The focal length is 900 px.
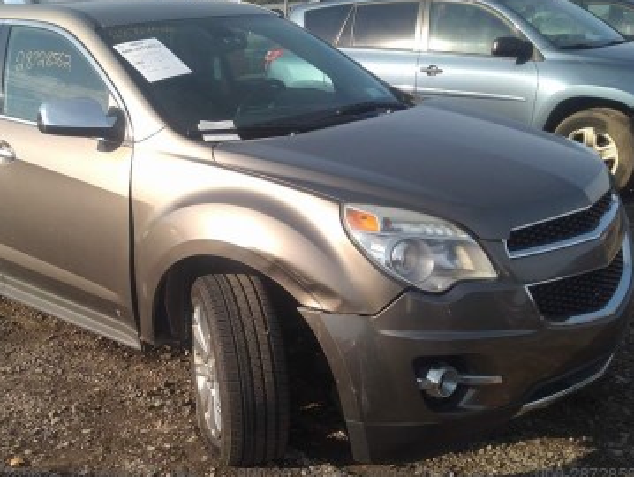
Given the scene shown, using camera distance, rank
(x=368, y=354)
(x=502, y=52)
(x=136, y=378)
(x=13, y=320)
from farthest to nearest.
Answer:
1. (x=502, y=52)
2. (x=13, y=320)
3. (x=136, y=378)
4. (x=368, y=354)

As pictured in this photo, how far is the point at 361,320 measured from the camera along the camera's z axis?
2977mm

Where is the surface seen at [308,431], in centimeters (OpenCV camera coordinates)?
(-4, 80, 374)

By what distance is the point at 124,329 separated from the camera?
3.84m

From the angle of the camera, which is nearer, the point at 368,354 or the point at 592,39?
the point at 368,354

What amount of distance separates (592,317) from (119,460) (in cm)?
187

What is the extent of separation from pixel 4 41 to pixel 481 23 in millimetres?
4697

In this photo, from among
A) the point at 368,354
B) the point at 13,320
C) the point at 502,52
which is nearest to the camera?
the point at 368,354

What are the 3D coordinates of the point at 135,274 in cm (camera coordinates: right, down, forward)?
(-75, 15, 368)

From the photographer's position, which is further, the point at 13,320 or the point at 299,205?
the point at 13,320

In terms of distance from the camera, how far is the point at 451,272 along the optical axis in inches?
119

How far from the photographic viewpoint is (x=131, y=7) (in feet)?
14.3

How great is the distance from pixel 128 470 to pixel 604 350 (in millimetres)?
1837

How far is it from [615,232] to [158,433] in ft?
6.59

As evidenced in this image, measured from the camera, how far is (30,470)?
3.45 meters

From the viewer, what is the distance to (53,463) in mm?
3493

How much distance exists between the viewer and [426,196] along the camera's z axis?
3140 mm

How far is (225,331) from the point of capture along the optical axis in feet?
10.5

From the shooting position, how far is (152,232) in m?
3.53

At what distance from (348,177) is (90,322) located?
59.1 inches

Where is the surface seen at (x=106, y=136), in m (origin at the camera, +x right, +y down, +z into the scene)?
(-0.87, -0.42, 3.69)

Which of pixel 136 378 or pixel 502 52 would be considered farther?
pixel 502 52

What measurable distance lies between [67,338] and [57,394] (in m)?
0.72
